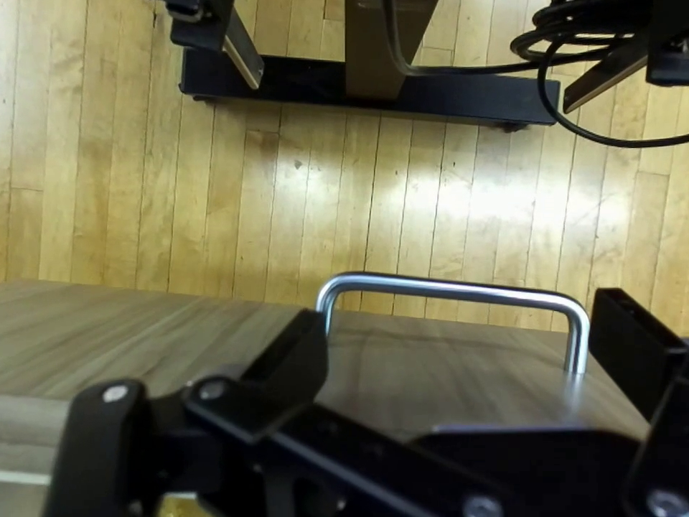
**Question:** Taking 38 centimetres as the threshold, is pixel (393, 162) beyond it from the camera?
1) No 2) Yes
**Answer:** 2) Yes

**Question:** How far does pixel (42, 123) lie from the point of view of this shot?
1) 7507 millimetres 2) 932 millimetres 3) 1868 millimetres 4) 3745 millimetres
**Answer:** 2) 932 millimetres

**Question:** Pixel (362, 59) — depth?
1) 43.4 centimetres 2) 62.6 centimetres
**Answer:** 2) 62.6 centimetres

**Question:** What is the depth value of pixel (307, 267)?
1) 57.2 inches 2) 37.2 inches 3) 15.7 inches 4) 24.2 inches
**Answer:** 2) 37.2 inches

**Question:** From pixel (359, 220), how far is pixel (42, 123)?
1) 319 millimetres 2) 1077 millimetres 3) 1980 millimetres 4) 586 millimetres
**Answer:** 4) 586 millimetres

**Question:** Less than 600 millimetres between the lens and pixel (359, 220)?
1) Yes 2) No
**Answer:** 2) No

